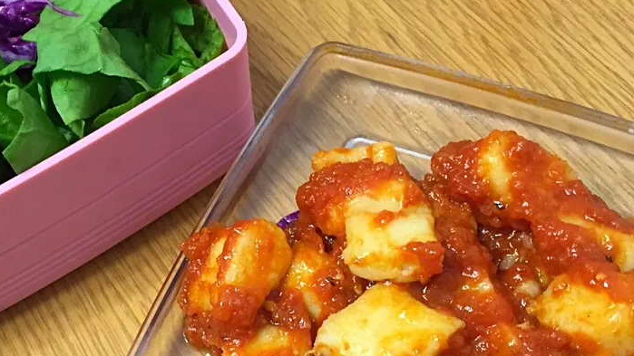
Query: distance from camera to the white gnocchi piece located at [385, 340]?
1. 0.15 m 2. 0.09 m 3. 0.24 m
Result: 3
